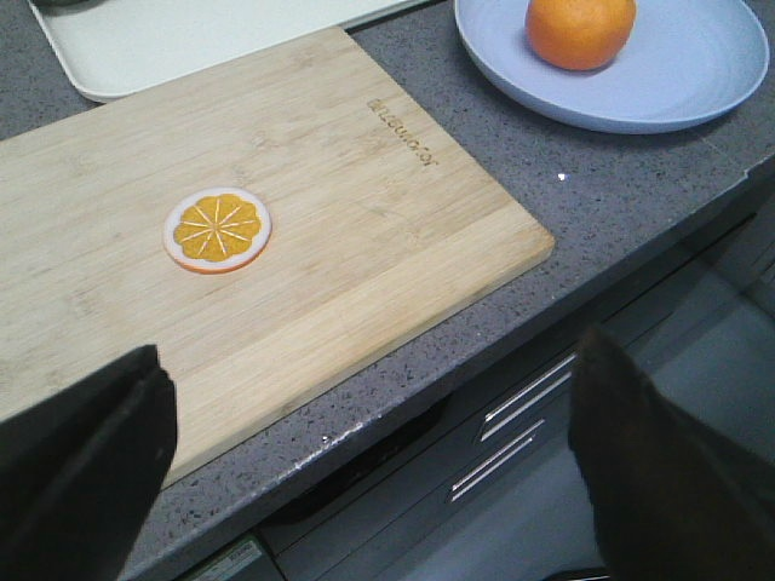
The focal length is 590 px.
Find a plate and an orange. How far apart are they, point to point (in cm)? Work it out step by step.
Plate: pixel (693, 59), depth ≈ 44.6 cm
Orange: pixel (577, 35), depth ≈ 40.7 cm
Gap across the image ≈ 9.9 cm
Depth gap = 44.6 − 40.7 = 3.9 cm
Distance = √(gap across the image² + depth gap²) = √(9.9² + 3.9²) = 10.6 cm
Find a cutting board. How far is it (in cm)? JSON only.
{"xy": [394, 233], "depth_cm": 33.6}
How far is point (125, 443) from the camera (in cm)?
8.4
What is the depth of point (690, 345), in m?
1.297
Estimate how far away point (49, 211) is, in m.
0.333
